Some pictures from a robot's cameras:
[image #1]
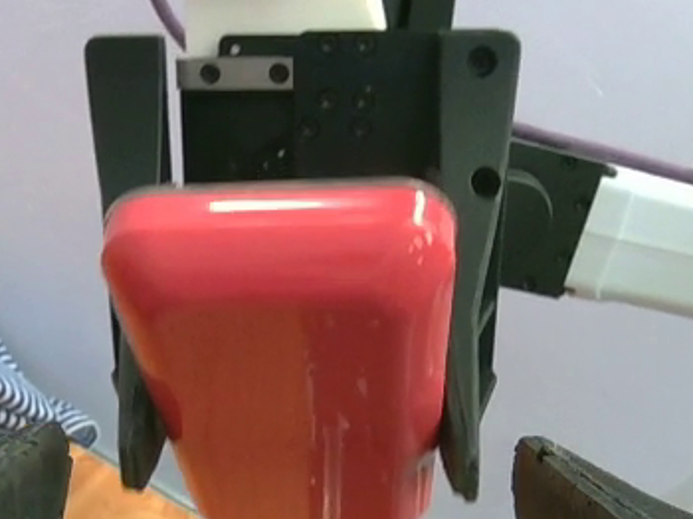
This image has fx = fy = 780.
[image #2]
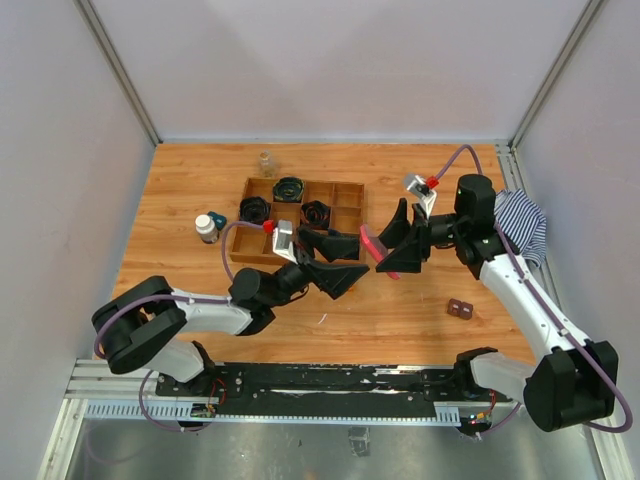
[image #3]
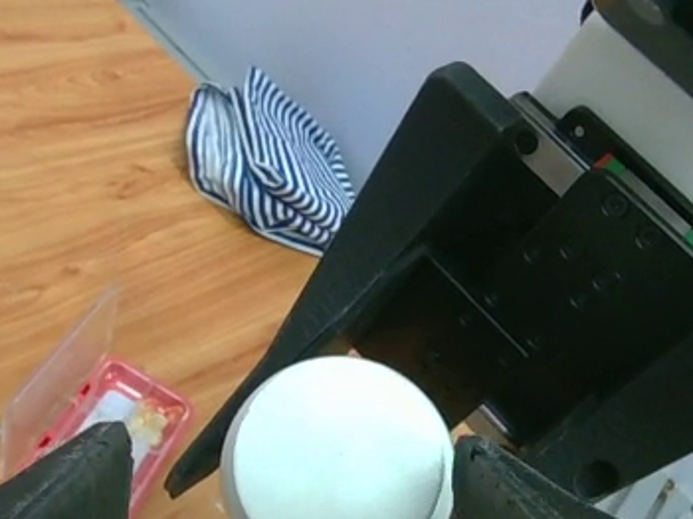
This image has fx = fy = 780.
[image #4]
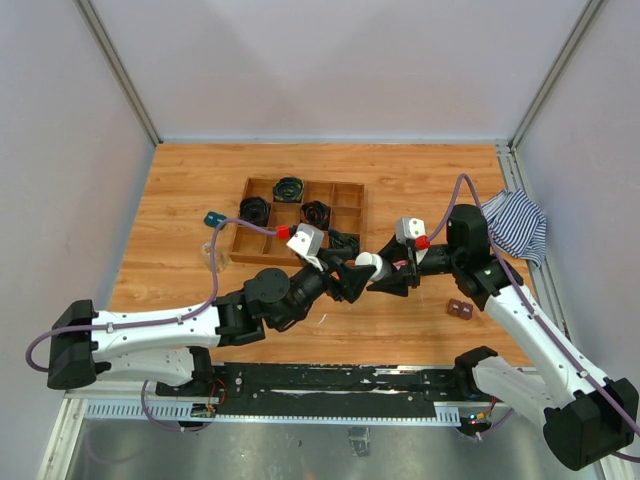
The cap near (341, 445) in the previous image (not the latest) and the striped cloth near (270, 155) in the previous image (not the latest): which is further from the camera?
striped cloth
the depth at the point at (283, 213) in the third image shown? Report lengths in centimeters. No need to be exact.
64
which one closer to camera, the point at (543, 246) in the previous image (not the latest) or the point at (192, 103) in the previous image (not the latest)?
point at (543, 246) in the previous image (not the latest)
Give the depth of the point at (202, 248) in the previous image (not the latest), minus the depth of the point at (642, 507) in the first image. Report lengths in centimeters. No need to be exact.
50
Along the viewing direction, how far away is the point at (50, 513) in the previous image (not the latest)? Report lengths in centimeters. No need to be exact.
10
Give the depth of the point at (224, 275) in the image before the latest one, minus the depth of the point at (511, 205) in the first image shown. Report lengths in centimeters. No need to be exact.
29
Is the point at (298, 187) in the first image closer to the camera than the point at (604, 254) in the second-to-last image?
Yep
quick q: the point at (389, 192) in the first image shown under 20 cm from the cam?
Yep
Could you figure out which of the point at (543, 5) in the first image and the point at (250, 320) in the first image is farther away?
point at (543, 5) in the first image
